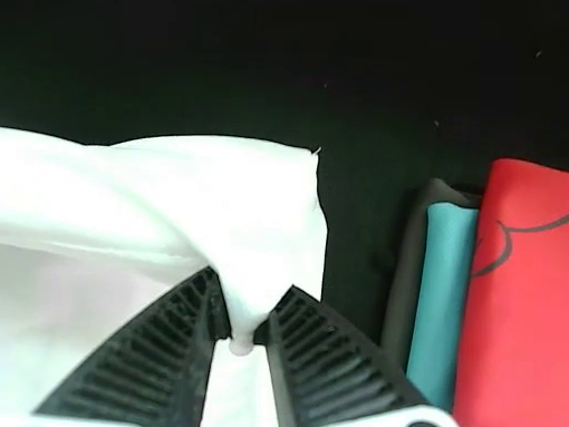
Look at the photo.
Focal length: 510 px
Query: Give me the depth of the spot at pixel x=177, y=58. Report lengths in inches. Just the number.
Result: 9.4
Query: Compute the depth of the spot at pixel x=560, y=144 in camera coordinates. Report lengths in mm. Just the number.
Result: 241
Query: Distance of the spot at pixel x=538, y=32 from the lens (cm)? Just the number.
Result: 24.9
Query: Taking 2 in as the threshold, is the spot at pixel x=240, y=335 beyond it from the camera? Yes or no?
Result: yes
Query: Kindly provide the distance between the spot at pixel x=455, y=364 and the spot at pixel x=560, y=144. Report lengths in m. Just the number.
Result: 0.118
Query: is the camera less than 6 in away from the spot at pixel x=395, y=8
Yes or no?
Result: no
